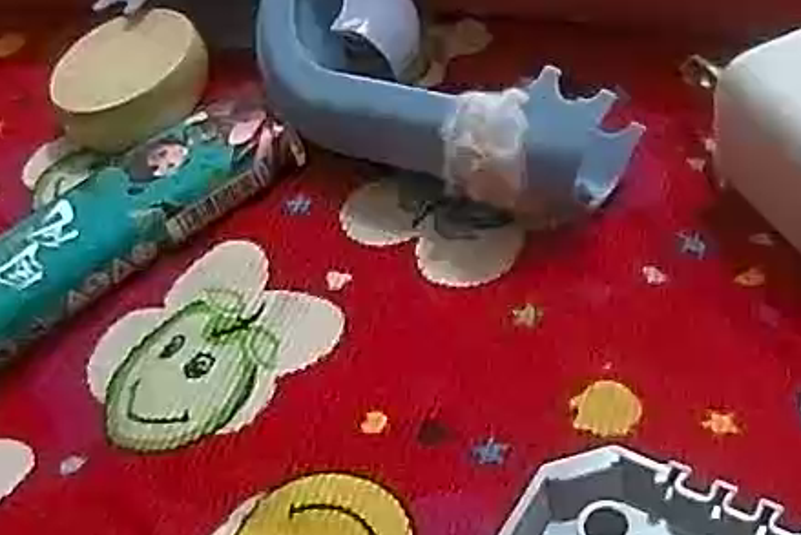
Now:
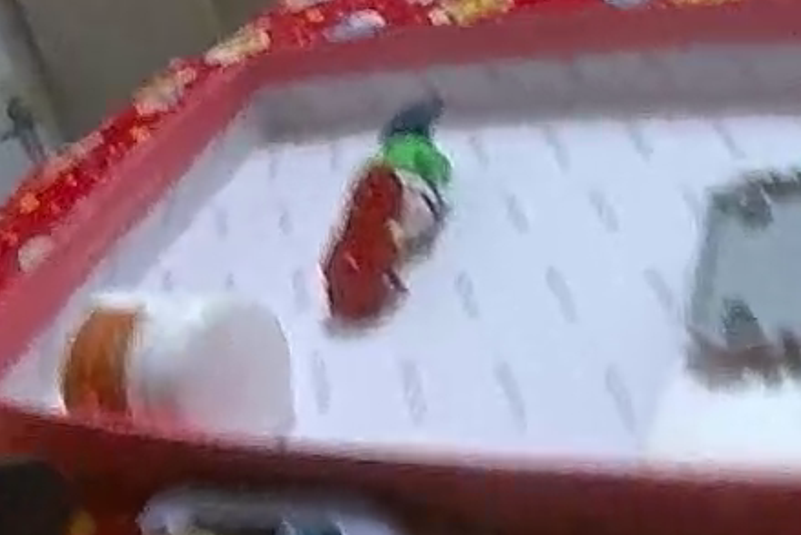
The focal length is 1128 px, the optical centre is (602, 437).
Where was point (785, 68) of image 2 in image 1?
out of view
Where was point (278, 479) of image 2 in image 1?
out of view
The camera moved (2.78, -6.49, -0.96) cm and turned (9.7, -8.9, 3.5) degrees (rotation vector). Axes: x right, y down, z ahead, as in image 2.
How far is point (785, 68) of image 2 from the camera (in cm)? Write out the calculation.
In image 1: out of view, so can't triangulate
Estimated depth ≈ 30.9 cm
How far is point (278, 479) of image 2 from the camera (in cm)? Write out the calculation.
In image 1: out of view, so can't triangulate
Estimated depth ≈ 22.4 cm
